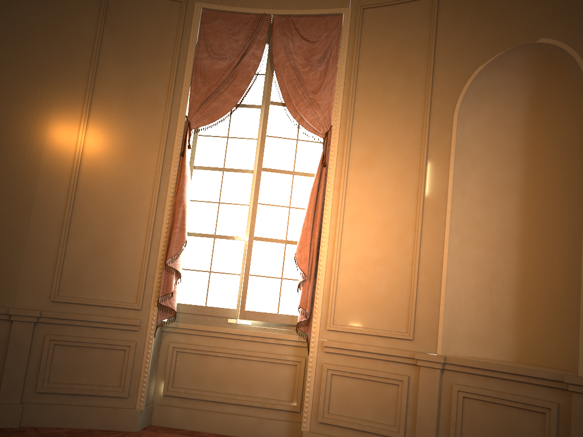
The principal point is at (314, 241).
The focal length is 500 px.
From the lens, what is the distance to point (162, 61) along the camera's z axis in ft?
14.7

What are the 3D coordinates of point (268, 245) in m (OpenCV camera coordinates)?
(-0.40, 0.03, 4.40)

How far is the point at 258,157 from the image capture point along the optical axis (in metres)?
4.59

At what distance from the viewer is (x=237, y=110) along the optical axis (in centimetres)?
470

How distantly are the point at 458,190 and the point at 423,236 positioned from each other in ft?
1.43

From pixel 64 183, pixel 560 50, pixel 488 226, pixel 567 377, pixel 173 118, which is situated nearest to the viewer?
pixel 567 377

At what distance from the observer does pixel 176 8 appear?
4.56m

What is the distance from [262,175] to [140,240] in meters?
1.18

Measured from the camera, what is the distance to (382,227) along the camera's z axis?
157 inches

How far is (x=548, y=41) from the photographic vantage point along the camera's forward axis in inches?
137

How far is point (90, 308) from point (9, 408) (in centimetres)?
91

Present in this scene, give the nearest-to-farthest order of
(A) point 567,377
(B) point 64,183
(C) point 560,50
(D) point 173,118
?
(A) point 567,377
(C) point 560,50
(B) point 64,183
(D) point 173,118

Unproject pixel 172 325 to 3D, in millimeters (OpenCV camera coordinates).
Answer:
(-1247, 734, 4414)

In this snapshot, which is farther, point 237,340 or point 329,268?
point 237,340

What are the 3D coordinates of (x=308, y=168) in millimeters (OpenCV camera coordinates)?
(-53, -659, 4514)

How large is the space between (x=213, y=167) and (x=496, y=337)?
111 inches

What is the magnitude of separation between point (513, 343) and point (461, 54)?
87.9 inches

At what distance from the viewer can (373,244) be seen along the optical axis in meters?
4.01

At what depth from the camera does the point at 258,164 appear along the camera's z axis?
4.46 meters

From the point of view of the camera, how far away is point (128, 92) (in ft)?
14.4

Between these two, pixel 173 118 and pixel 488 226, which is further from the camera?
pixel 173 118

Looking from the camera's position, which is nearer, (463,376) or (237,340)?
(463,376)

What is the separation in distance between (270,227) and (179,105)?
1353mm
